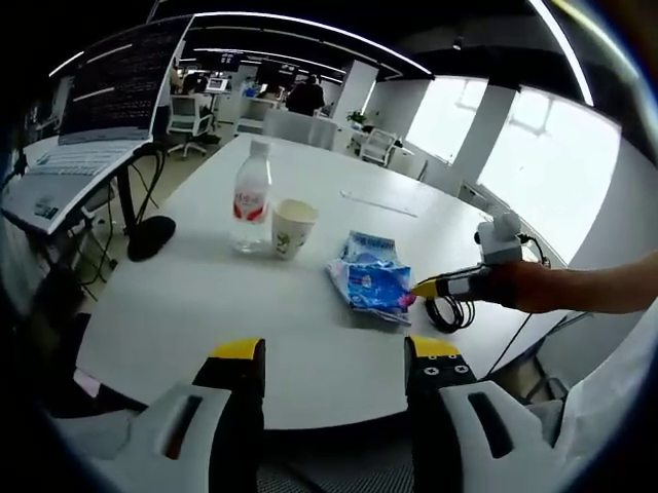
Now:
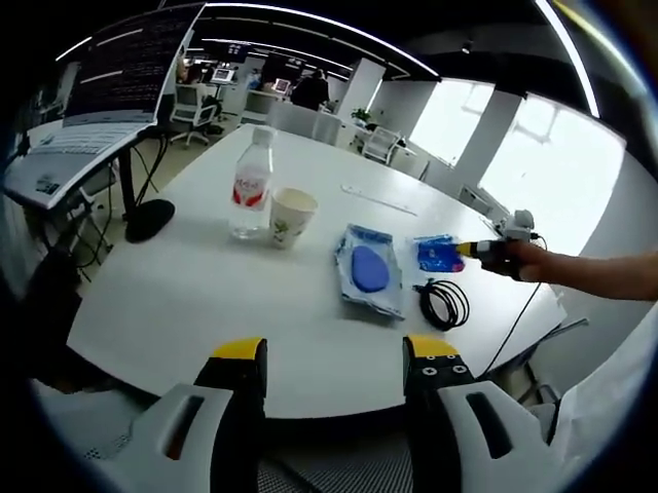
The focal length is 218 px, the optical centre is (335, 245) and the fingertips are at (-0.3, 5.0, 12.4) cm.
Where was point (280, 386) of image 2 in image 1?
[282, 397]
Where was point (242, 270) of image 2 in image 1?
[246, 284]
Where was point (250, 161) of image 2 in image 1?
[249, 174]
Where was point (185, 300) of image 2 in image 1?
[191, 316]
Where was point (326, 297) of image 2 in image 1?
[330, 306]
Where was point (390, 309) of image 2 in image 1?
[396, 315]
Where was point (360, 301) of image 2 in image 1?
[365, 309]
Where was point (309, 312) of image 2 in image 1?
[313, 322]
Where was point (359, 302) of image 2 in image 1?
[364, 310]
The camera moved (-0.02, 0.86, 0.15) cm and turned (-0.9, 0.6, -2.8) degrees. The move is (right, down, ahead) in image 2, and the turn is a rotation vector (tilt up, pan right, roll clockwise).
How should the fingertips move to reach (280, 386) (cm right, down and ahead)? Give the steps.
In image 1: (282, 397)
Lens distortion: too large to triangulate
Depth ≈ 18.4 cm
Right of the camera ≈ -5.7 cm
Down from the camera ≈ 14.6 cm
From the fingertips = (right, down, depth) - fingertips = (-5.7, 14.6, 18.4) - (-0.3, 5.0, 12.4) = (-5.4, 9.6, 6.0) cm
Would the fingertips close on that exact spot? no
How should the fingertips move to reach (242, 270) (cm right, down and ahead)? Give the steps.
In image 1: (246, 284)
Lens distortion: small
Corrected for the turn = (246, 284) rotated by (0.9, -0.6, 2.8) degrees = (242, 276)
Disparity in y = 276 - 270 = 6 px, too small to triangulate
Depth ≈ 28.2 cm
Right of the camera ≈ -13.0 cm
Down from the camera ≈ 3.6 cm
From the fingertips = (right, down, depth) - fingertips = (-13.0, 3.6, 28.2) - (-0.3, 5.0, 12.4) = (-12.7, -1.4, 15.8) cm
Would the fingertips close on that exact spot? no
